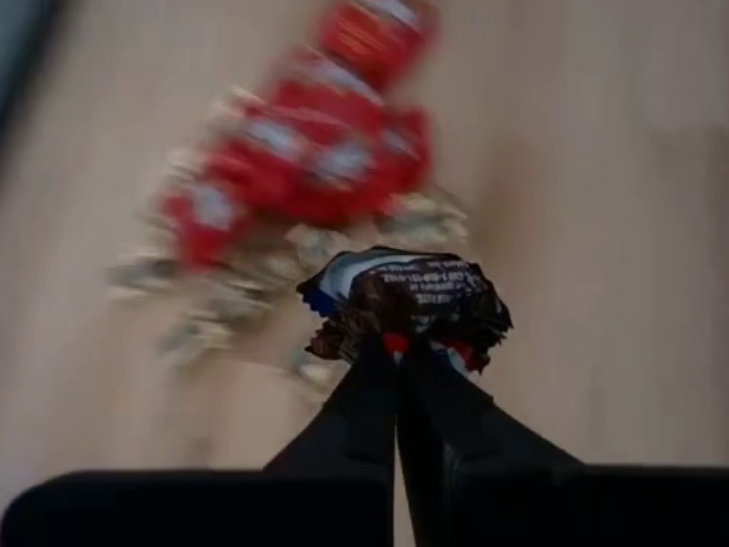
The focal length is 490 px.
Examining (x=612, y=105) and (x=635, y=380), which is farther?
(x=612, y=105)

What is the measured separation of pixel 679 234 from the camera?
28.1 cm

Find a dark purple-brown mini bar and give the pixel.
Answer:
[407,301]

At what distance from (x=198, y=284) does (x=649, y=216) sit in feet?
0.906

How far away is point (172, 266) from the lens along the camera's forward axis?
1.056 feet

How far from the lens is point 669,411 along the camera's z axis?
0.255 meters

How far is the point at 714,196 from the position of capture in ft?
0.933

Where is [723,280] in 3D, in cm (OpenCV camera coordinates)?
(19.1, 0.4, 27.0)

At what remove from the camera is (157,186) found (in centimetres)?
35.1

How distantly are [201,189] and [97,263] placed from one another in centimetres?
10.6

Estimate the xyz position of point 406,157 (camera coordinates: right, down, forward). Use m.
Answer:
(0.025, -0.070, 0.300)

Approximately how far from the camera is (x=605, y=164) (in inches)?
11.84

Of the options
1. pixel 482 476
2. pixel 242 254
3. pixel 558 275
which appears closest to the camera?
pixel 482 476

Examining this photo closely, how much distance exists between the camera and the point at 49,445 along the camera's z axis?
302mm

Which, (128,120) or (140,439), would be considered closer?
(140,439)

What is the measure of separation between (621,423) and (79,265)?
0.356 meters

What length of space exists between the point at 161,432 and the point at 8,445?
0.364 ft

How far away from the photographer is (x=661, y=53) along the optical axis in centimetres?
31.7
